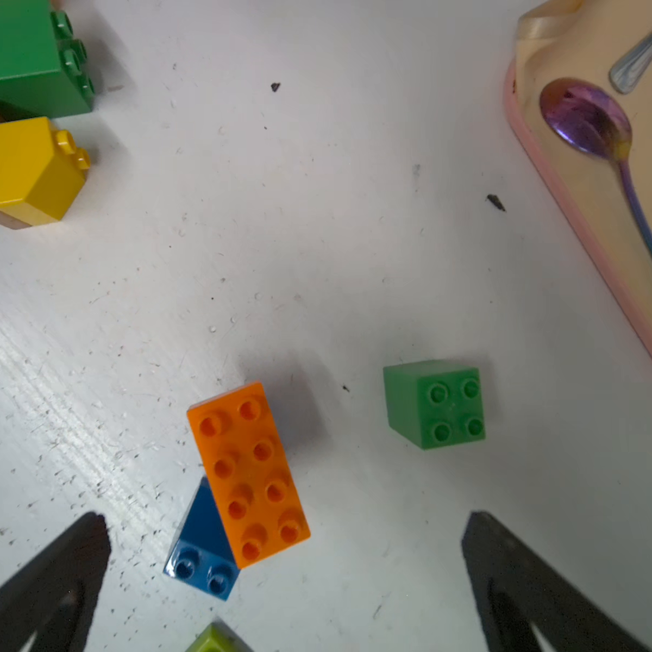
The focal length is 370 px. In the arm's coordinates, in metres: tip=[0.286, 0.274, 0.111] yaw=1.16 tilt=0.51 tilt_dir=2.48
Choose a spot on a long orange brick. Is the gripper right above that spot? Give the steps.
Long orange brick: at (248, 474)
Going straight down, the gripper lands at: (266, 463)
Gap right in the image ≈ -0.007 m
Gap up in the image ≈ -0.004 m
Image right, in the arm's axes = (cos(yaw), sin(yaw)) = (cos(1.16), sin(1.16)) = (0.399, 0.917)
Image up, in the arm's axes = (-sin(yaw), cos(yaw)) = (-0.917, 0.399)
Move = gap right · image right + gap up · image up = -0.007 · (0.399, 0.917) + (-0.004) · (-0.917, 0.399) = (0.001, -0.008) m
New position = tip + move = (0.286, 0.274) + (0.001, -0.008) = (0.287, 0.266) m
Length of the move = √(0.001² + (-0.008)²) = 0.008 m
Lined up (within 0.02 m)? 0.008 < 0.02, so yes
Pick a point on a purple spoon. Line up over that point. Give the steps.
Purple spoon: at (583, 121)
Going straight down, the gripper lands at: (266, 463)
Gap right in the image ≈ 0.182 m
Gap up in the image ≈ 0.161 m
Image right, in the arm's axes = (cos(yaw), sin(yaw)) = (cos(1.16), sin(1.16)) = (0.399, 0.917)
Image up, in the arm's axes = (-sin(yaw), cos(yaw)) = (-0.917, 0.399)
Move = gap right · image right + gap up · image up = 0.182 · (0.399, 0.917) + 0.161 · (-0.917, 0.399) = (-0.075, 0.231) m
New position = tip + move = (0.286, 0.274) + (-0.075, 0.231) = (0.211, 0.505) m
Length of the move = √((-0.075)² + 0.231²) = 0.243 m
Lined up before moving (within 0.02 m)? 0.243 ≥ 0.02, so no
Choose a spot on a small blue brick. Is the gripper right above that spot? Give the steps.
Small blue brick: at (202, 556)
Going straight down, the gripper lands at: (266, 463)
Gap right in the image ≈ -0.026 m
Gap up in the image ≈ -0.045 m
Image right, in the arm's axes = (cos(yaw), sin(yaw)) = (cos(1.16), sin(1.16)) = (0.399, 0.917)
Image up, in the arm's axes = (-sin(yaw), cos(yaw)) = (-0.917, 0.399)
Move = gap right · image right + gap up · image up = -0.026 · (0.399, 0.917) + (-0.045) · (-0.917, 0.399) = (0.031, -0.042) m
New position = tip + move = (0.286, 0.274) + (0.031, -0.042) = (0.317, 0.232) m
Length of the move = √(0.031² + (-0.042)²) = 0.052 m
Lined up (within 0.02 m)? 0.052 ≥ 0.02, so no
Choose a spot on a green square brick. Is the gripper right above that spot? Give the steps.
Green square brick: at (434, 403)
Going straight down, the gripper lands at: (266, 463)
Gap right in the image ≈ 0.077 m
Gap up in the image ≈ 0.019 m
Image right, in the arm's axes = (cos(yaw), sin(yaw)) = (cos(1.16), sin(1.16)) = (0.399, 0.917)
Image up, in the arm's axes = (-sin(yaw), cos(yaw)) = (-0.917, 0.399)
Move = gap right · image right + gap up · image up = 0.077 · (0.399, 0.917) + 0.019 · (-0.917, 0.399) = (0.013, 0.078) m
New position = tip + move = (0.286, 0.274) + (0.013, 0.078) = (0.299, 0.352) m
Length of the move = √(0.013² + 0.078²) = 0.079 m
Lined up (within 0.02 m)? 0.079 ≥ 0.02, so no
